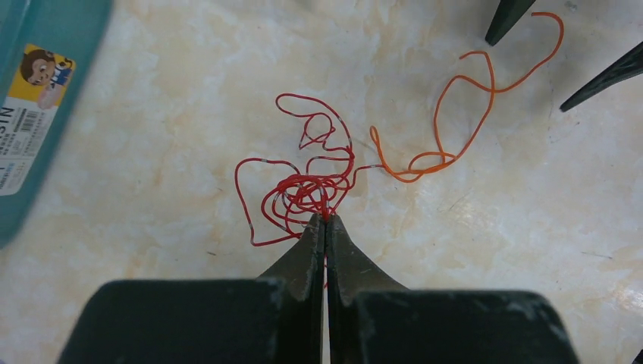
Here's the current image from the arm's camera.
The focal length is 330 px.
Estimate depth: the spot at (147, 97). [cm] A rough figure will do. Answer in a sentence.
Looking through the camera, the spot at (147, 97) is about 28 cm away.
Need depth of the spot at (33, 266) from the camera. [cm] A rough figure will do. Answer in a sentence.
The spot at (33, 266) sits 31 cm from the camera.
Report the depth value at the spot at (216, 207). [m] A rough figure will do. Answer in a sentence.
The camera is separated from the spot at (216, 207) by 0.28 m.
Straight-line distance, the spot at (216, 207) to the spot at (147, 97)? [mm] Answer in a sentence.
The spot at (216, 207) and the spot at (147, 97) sit about 115 mm from each other.
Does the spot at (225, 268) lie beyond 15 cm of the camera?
Yes
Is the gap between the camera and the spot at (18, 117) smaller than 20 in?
Yes
